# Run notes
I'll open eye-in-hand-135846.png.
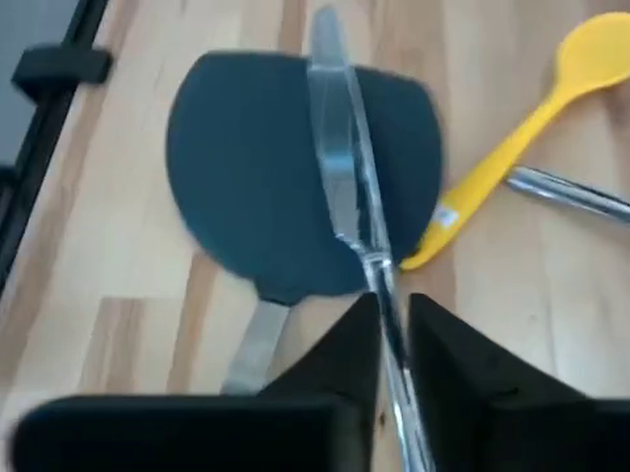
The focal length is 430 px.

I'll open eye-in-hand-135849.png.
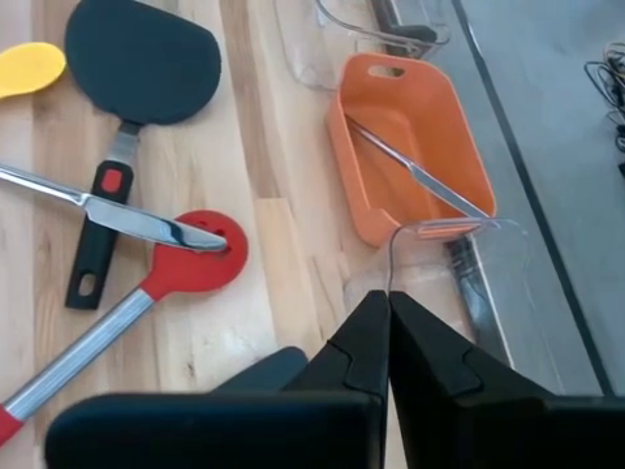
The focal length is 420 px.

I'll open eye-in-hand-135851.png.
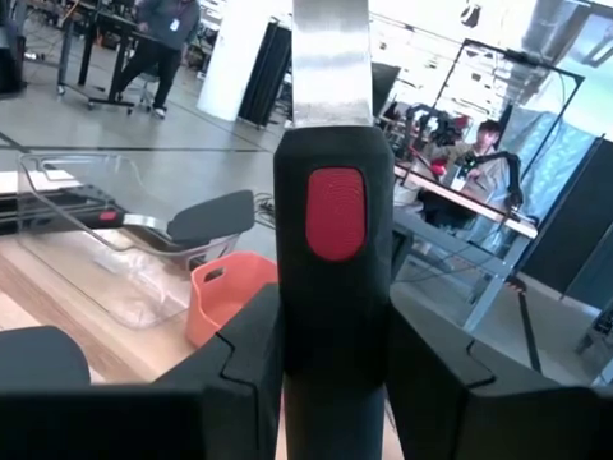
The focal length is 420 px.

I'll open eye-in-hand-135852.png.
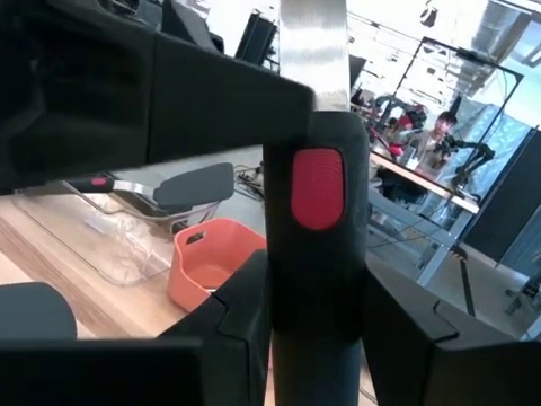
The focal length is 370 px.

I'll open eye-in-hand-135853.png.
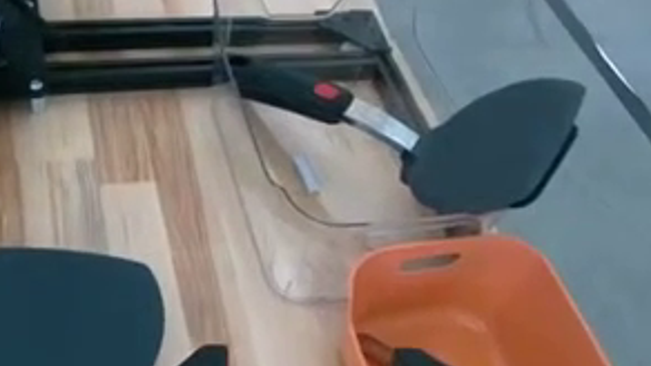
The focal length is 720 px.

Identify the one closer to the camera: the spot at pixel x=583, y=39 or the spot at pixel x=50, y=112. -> The spot at pixel x=583, y=39 and the spot at pixel x=50, y=112 differ in depth, and the closer of them is the spot at pixel x=50, y=112.
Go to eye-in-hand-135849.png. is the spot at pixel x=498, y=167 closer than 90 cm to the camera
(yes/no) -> no
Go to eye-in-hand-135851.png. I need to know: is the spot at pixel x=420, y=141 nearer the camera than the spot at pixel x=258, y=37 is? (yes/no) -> yes
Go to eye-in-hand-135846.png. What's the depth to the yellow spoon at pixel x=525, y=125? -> From where the picture was taken, the yellow spoon at pixel x=525, y=125 is about 21.4 cm away.
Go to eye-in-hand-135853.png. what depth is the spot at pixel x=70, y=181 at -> From the lens, the spot at pixel x=70, y=181 is about 54.9 cm away.
